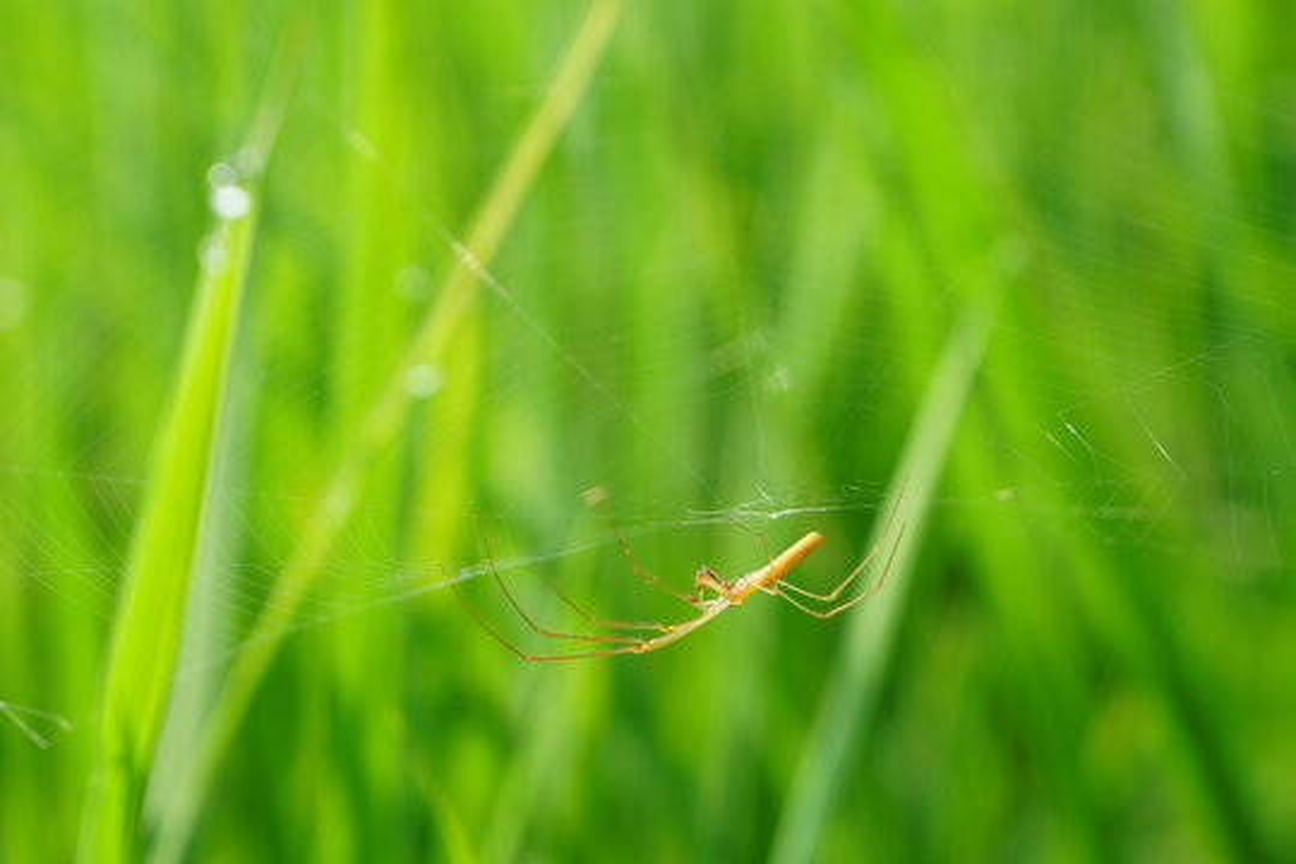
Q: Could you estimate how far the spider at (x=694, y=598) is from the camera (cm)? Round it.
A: 20 centimeters.
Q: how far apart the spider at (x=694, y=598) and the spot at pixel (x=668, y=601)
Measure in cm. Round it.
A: 3 centimeters.
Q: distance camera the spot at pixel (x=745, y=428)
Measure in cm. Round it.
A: 24 centimeters.
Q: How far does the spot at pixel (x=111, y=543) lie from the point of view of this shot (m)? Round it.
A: 0.23 meters.
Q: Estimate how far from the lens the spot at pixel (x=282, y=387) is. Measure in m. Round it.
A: 0.23 meters.
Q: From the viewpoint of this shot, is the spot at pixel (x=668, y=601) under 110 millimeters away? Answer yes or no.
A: No.
